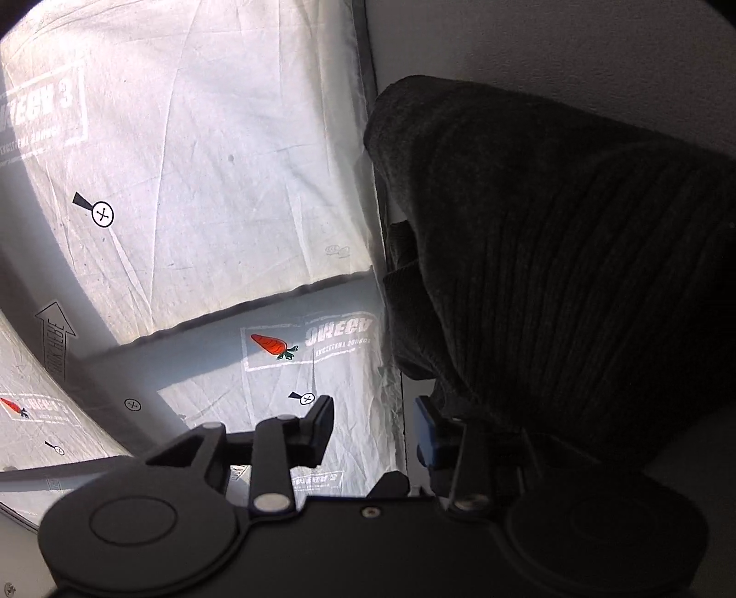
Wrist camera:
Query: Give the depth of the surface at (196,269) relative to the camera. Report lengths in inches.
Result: 12.7 inches
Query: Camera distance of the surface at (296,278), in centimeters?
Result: 37.5 centimeters
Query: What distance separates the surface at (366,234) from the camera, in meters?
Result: 0.363 meters
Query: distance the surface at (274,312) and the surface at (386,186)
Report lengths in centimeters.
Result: 19.3 centimeters
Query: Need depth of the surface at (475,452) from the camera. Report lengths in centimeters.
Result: 7.7 centimeters
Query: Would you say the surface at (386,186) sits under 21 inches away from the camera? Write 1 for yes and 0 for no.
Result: 1
